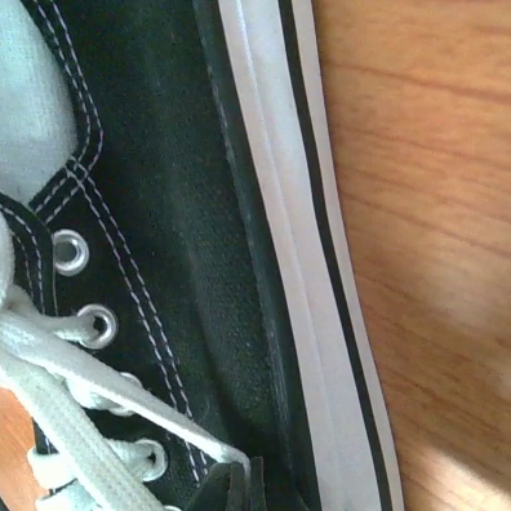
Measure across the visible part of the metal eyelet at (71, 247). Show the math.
True span ≈ 1.0 cm
Endpoints: (71, 230), (71, 275)
Span in the image = 275 - 230 = 45 px
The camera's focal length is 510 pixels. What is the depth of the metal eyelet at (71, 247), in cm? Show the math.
Depth = focal length · true span / span in the image = 510 · 1.0 / 45 = 11.3 cm
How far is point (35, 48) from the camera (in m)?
0.106
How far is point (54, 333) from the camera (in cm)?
11.3
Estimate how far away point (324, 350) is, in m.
0.094
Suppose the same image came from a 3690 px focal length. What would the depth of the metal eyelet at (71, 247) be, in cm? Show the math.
Depth = focal length · true span / span in the image = 3690 · 1.0 / 45 = 82.0 cm
